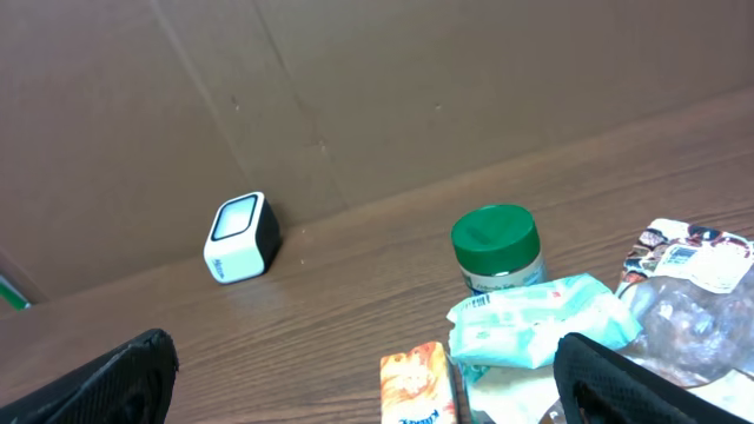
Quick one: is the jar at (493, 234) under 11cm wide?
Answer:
yes
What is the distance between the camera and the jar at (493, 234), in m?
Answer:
about 0.29m
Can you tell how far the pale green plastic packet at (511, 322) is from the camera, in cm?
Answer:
about 26cm
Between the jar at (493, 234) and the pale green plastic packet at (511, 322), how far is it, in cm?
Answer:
about 7cm
